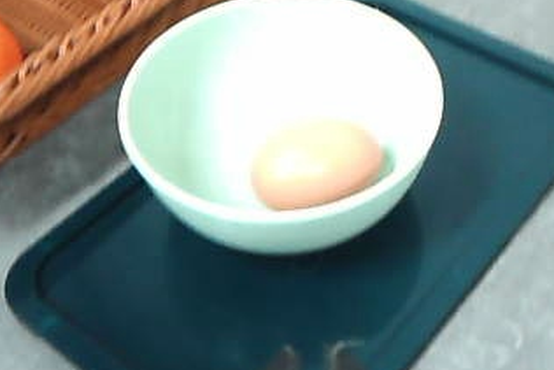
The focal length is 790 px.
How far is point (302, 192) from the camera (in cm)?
32.4
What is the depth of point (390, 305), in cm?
32.9
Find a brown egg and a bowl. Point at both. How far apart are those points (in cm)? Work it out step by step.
Brown egg: at (319, 160), depth ≈ 32.6 cm
Bowl: at (256, 64), depth ≈ 37.8 cm
Difference in the image plane ≈ 5.6 cm
Depth difference = 37.8 − 32.6 = 5.2 cm
Total distance = √(difference in the image plane² + depth difference²) = √(5.6² + 5.2²) = 7.6 cm
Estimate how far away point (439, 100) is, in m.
0.32
